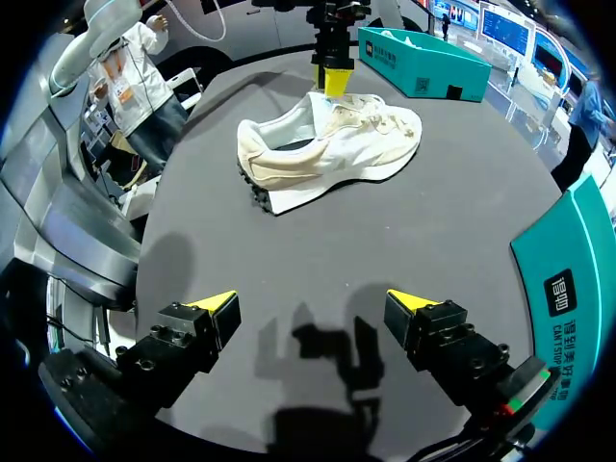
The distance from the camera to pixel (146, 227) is 30.7 cm.
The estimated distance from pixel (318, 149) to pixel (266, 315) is 19.6 cm.
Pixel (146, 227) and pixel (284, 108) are 39.7 cm apart.
